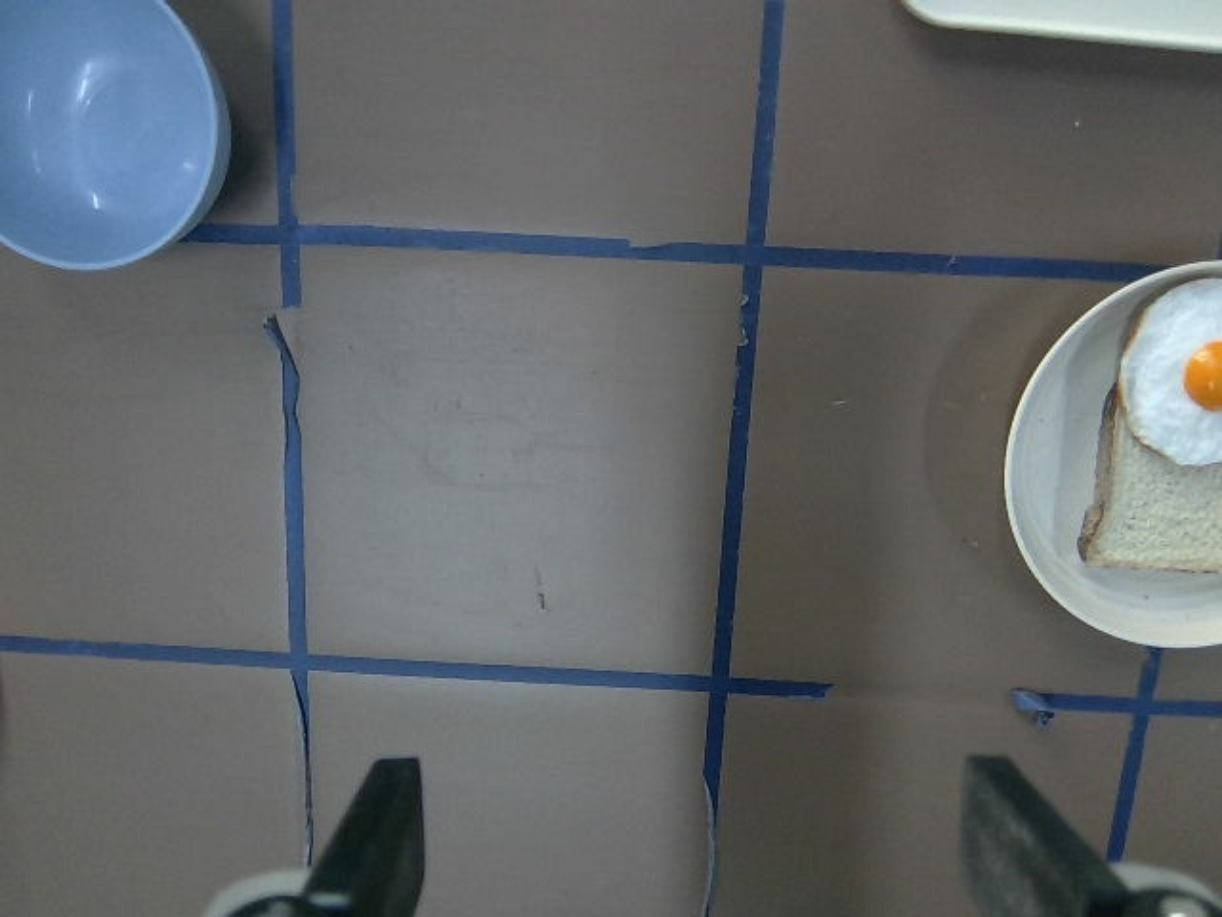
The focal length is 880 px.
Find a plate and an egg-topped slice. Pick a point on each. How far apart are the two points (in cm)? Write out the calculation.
Plate: pixel (1142, 606), depth ≈ 48.2 cm
Egg-topped slice: pixel (1173, 354), depth ≈ 43.5 cm
Difference in the image plane ≈ 13.3 cm
Depth difference = 48.2 - 43.5 = 4.7 cm
Total distance = sqrt(difference in the image plane^2 + depth difference^2) = sqrt(13.3^2 + 4.7^2) = 14.1 cm
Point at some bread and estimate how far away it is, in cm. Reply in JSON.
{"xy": [1156, 514], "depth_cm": 46.0}
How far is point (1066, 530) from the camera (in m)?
0.475
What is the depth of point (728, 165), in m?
0.450
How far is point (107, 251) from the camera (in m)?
0.439
